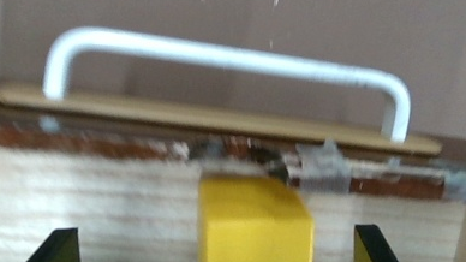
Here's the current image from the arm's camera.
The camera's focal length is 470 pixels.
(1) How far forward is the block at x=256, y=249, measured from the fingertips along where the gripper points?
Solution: Something like 2.7 cm.
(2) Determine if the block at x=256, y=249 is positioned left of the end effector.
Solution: no
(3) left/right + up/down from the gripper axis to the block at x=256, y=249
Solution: You'd move 1.4 cm right and 2.0 cm down.
